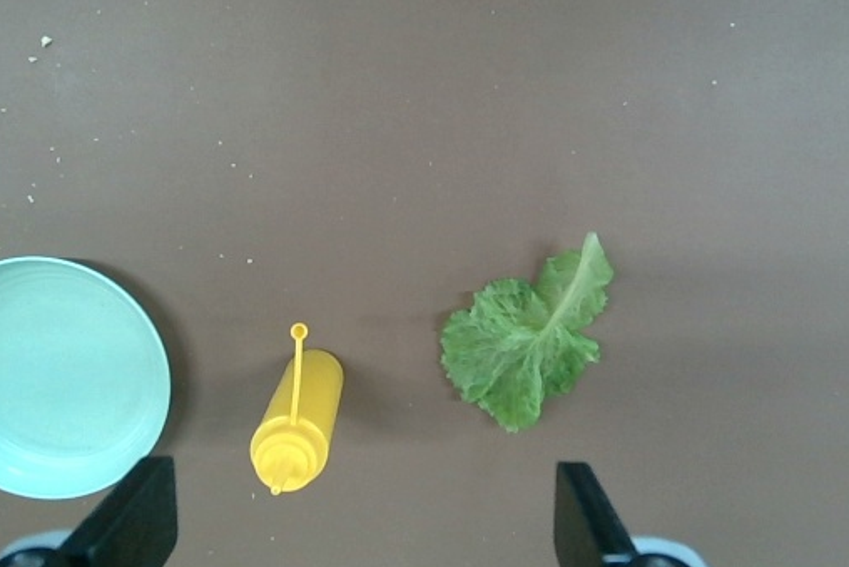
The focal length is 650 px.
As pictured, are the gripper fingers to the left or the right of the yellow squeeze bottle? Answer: right
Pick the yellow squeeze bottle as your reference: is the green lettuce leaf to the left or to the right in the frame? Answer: right
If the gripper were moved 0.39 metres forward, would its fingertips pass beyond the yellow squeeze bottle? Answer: yes
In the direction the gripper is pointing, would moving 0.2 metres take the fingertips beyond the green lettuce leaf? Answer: no
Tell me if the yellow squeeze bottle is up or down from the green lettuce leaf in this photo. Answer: down
